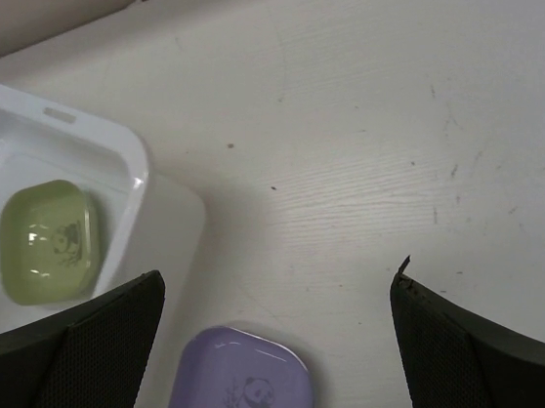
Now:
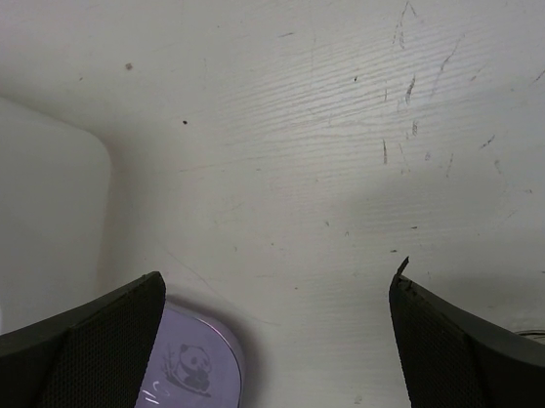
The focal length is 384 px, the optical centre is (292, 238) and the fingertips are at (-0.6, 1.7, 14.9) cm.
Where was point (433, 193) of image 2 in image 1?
[473, 247]
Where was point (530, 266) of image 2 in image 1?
out of view
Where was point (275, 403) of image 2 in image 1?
out of view
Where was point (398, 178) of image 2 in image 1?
[447, 235]
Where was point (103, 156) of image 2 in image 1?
[204, 209]
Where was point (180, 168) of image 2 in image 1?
[266, 222]
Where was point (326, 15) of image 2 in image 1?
[391, 120]
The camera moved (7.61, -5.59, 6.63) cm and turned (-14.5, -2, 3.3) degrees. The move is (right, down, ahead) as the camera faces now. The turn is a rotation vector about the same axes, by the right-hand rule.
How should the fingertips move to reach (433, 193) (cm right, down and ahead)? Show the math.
In image 1: (473, 247)
Lens distortion: small
Corrected for the turn = (473, 247) rotated by (14.5, 2, -3.3) degrees = (493, 136)
Parallax in x = 493 - 433 = 60 px
Pixels from centre = 493 - 292 = 201 px
Depth = (focal length × move right - pixels from centre × move ahead) / parallax = (384 × 7.61 - 201 × 6.63) / 60 = (2922.24 - 1332.63) / 60 = 1589.61 / 60 = 26.5 cm
Right of the camera = (x - centre x) × depth / focal length = (433 - 292) × 26.5 / 384 = 9.7 cm
Down from the camera = (y - centre y) × depth / focal length = (193 - 238) × 26.5 / 384 = -3.1 cm
Offset = (right, down, depth) - fingertips = (9.7, -3.1, 26.5) - (-0.6, 1.7, 14.9) = (10.3, -4.8, 11.6) cm
Would closing now pinch that exact spot? no
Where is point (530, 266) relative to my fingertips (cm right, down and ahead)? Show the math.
In image 1: out of view, so can't triangulate
Estimated depth ≈ 24.5 cm
Right of the camera ≈ 15.4 cm
Down from the camera ≈ 1.9 cm
Offset = (right, down, depth) - fingertips = (15.4, 1.9, 24.5) - (-0.6, 1.7, 14.9) = (16.0, 0.2, 9.6) cm
Would closing now pinch that exact spot? no
